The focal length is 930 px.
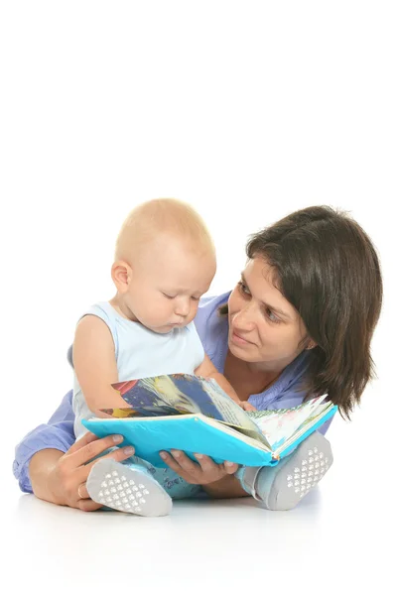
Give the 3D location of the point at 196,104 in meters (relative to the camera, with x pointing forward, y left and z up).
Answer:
(5.15, 0.01, 1.07)

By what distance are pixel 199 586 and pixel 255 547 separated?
327mm

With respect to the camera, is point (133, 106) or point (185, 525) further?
point (133, 106)

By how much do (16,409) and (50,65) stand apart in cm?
194

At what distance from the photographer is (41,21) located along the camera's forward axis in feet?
16.5

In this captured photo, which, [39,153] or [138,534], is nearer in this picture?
[138,534]

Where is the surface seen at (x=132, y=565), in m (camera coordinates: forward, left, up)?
(1.91, 0.14, -0.55)

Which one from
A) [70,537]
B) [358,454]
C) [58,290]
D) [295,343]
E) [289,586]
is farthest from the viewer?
[58,290]

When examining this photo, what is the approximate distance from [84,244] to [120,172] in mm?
449

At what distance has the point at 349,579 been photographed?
1.90m

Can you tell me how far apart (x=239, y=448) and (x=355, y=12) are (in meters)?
3.42

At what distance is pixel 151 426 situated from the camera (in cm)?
223

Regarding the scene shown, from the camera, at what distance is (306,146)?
16.6ft

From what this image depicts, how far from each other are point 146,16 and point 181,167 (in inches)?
33.7

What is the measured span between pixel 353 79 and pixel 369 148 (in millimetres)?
385

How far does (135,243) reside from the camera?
2539mm

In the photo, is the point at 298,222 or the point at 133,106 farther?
the point at 133,106

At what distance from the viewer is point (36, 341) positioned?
15.6 feet

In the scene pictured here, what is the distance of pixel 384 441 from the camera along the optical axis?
4.07 m

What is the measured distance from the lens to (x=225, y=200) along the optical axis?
16.5ft

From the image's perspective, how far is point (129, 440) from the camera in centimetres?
238

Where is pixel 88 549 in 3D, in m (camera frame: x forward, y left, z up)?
(2.02, 0.24, -0.55)

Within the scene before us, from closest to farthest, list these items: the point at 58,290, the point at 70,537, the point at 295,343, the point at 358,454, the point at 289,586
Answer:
the point at 289,586
the point at 70,537
the point at 295,343
the point at 358,454
the point at 58,290
